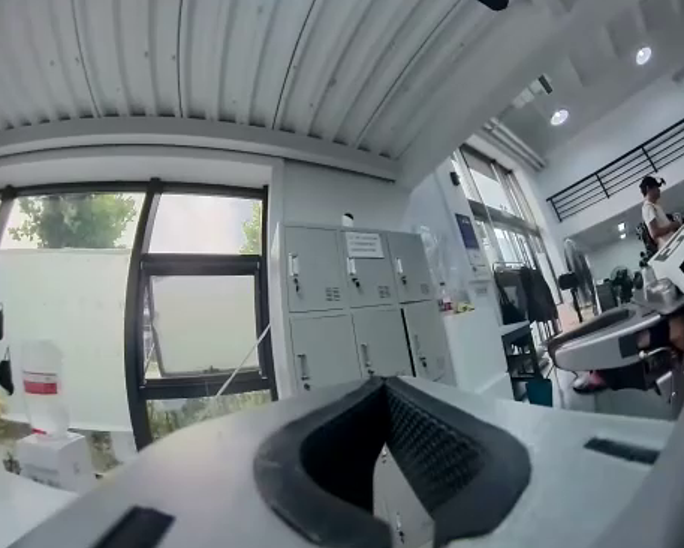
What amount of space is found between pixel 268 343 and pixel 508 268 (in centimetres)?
271.3

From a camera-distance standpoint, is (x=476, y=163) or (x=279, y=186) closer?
(x=279, y=186)

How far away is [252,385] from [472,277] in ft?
7.59

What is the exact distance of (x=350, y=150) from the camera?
1964mm

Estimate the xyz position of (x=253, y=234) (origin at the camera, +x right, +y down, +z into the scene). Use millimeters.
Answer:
(-748, -329, 1875)

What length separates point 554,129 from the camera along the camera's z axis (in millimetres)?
3819

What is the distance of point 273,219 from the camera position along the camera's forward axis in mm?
1579

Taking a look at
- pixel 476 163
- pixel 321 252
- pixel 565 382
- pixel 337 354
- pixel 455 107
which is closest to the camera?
pixel 337 354

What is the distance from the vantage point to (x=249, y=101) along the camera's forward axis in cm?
142.0

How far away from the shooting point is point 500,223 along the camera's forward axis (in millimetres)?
3507

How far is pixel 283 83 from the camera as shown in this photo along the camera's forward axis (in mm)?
1338

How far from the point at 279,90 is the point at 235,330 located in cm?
179.4

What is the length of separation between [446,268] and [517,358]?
58.15 inches

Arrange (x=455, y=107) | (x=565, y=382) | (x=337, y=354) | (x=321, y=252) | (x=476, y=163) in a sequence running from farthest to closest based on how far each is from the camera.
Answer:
(x=476, y=163) → (x=565, y=382) → (x=455, y=107) → (x=321, y=252) → (x=337, y=354)

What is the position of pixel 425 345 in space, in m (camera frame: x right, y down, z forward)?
(0.457, 0.402, 1.169)

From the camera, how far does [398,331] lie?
1153 millimetres

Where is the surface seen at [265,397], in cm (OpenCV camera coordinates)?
(-56.7, 88.1, 151.6)

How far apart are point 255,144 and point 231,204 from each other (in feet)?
1.86

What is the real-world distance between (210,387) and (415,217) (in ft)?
7.37

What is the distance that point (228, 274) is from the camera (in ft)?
5.61

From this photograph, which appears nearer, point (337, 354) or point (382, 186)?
point (337, 354)

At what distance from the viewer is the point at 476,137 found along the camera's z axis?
398.5 centimetres

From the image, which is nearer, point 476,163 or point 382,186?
point 382,186
